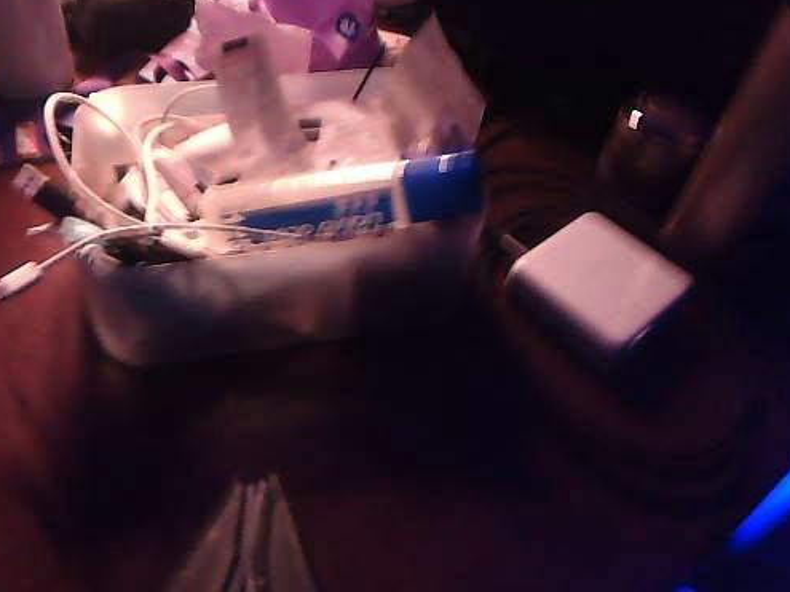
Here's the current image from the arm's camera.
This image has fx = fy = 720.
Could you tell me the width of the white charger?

7.7 cm

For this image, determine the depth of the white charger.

43.5 cm

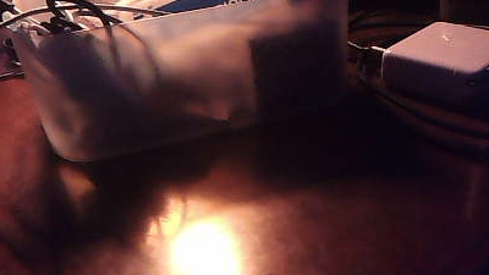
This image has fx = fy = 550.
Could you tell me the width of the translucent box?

8.3 cm

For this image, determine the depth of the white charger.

38.7 cm

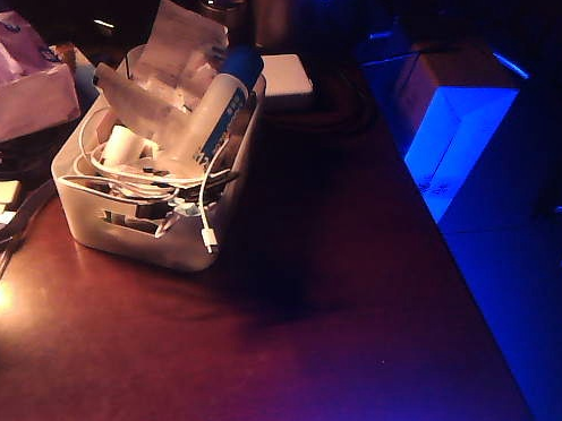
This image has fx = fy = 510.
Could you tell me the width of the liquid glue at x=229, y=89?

3.7 cm

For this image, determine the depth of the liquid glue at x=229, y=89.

50.5 cm

